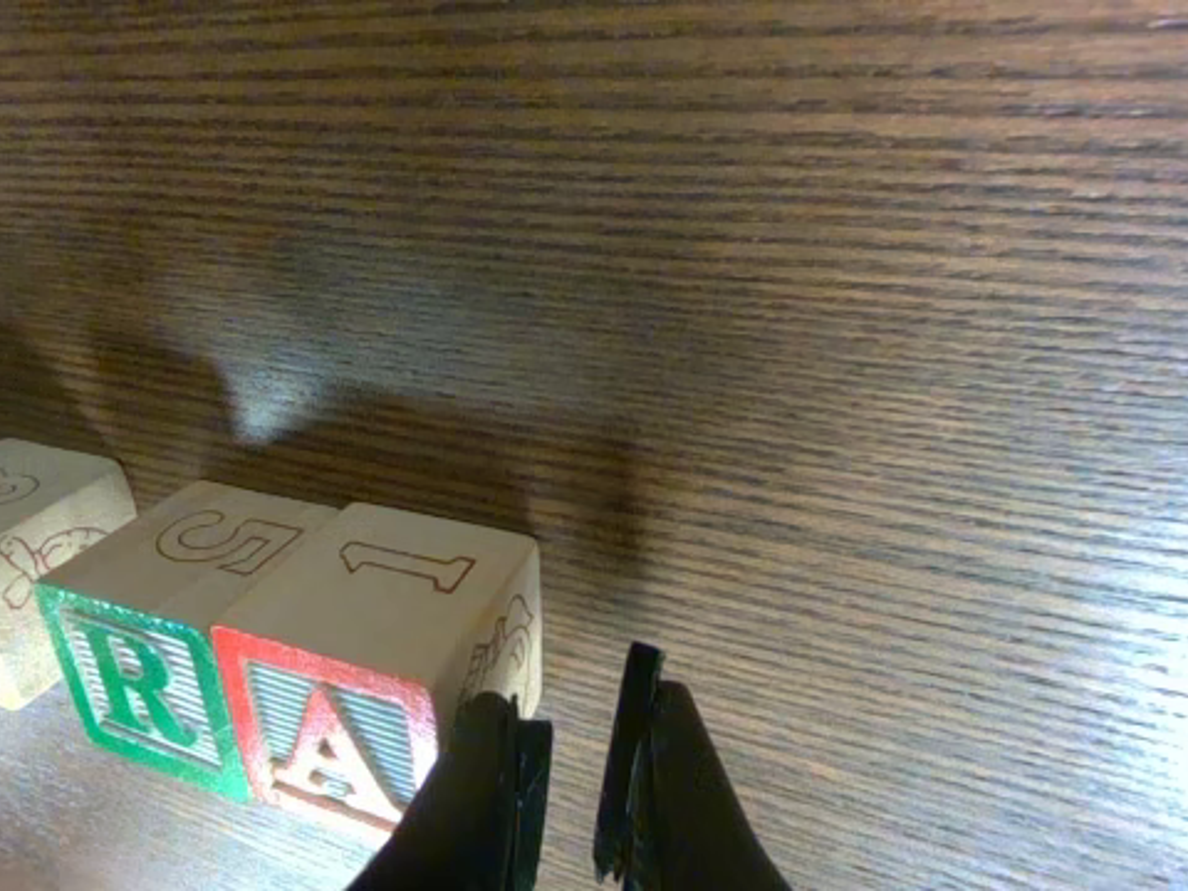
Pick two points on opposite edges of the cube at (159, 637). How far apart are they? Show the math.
Real size ≈ 4.0 cm
Endpoints: (124, 754), (206, 484)
Size in pixels = √((206 - 124)² + (754 - 484)²) = 282 px
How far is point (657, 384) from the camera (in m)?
0.093
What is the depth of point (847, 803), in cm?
10.8
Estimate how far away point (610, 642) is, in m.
0.112
